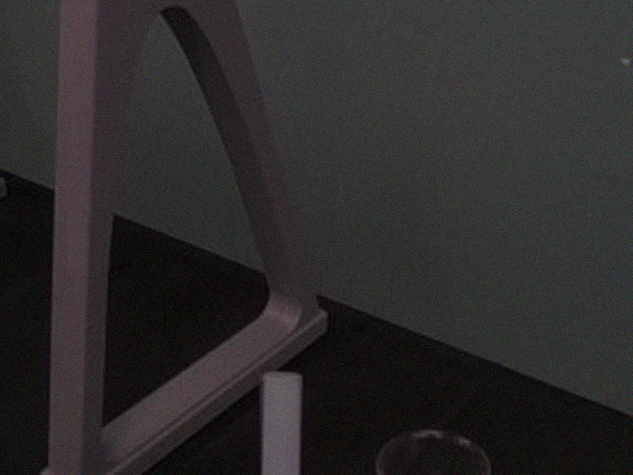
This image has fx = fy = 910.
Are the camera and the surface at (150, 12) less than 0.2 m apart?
no
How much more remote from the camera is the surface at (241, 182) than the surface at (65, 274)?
about 0.076 m
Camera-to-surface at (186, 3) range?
about 0.331 m
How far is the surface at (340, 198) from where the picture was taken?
about 0.835 m
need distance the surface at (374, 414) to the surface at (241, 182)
about 0.123 m
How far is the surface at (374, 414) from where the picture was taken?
about 0.422 m
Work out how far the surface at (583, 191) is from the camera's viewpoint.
about 0.683 m
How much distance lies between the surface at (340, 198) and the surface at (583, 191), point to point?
about 0.231 m
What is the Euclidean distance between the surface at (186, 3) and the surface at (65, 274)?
about 0.112 m
